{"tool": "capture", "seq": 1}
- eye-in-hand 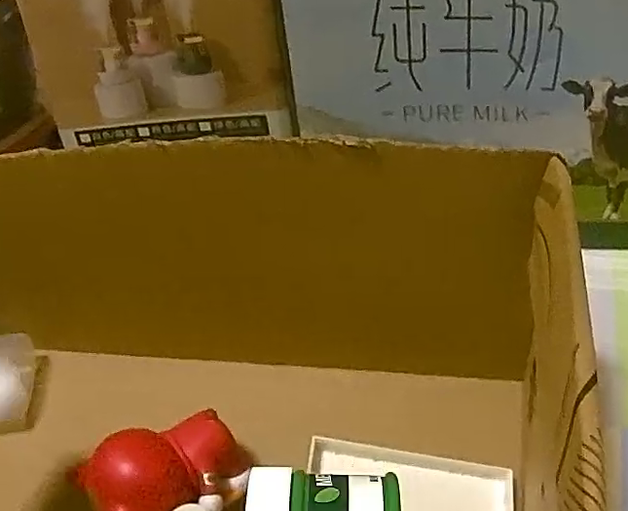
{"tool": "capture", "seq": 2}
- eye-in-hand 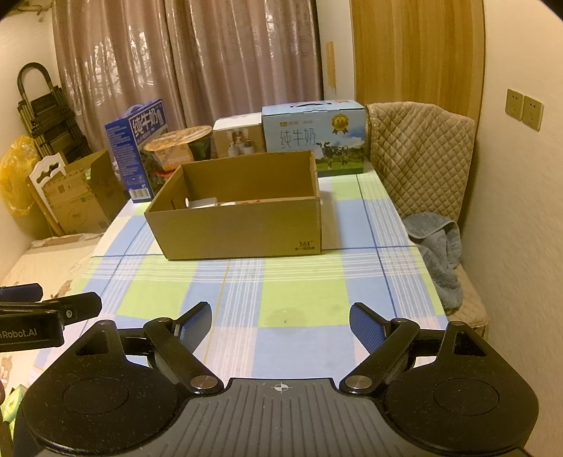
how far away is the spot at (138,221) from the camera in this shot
66.5 centimeters
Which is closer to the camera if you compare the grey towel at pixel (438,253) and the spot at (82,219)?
the grey towel at pixel (438,253)
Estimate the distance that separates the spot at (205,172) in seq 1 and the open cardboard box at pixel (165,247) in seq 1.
4.6 centimeters
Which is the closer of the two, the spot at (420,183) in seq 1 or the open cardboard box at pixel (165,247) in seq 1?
the spot at (420,183) in seq 1
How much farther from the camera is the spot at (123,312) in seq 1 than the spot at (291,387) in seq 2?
28.6 centimeters
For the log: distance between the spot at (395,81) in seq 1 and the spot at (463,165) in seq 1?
9.9 centimeters
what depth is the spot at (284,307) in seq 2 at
42.2 centimeters
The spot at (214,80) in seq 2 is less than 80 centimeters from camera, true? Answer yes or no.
no
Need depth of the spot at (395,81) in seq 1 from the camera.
34.2 centimeters
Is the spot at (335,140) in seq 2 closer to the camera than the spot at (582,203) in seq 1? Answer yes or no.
no
